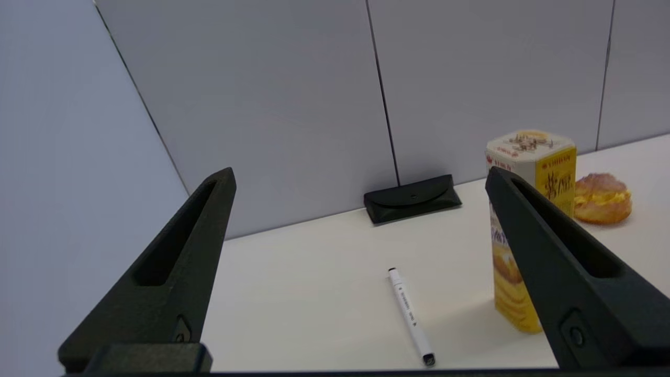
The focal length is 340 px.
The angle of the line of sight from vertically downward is 65 deg.
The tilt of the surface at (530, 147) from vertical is 89 deg.
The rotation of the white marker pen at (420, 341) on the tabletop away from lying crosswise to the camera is 84 deg.
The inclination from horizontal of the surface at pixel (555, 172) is 89 deg.
